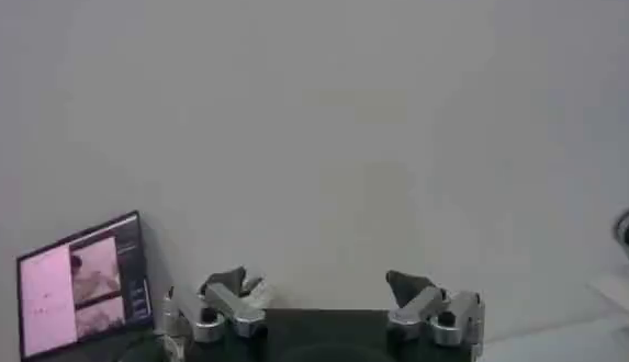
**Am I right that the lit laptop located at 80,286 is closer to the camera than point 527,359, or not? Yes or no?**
No.

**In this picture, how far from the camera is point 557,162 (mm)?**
616 millimeters.

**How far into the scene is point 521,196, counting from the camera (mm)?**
633 millimeters.

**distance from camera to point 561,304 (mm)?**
633 millimeters.

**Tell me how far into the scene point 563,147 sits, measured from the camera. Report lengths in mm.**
612 millimeters.

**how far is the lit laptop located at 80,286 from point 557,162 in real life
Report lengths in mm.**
993 millimeters.

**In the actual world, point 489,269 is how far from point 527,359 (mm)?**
148 millimeters.

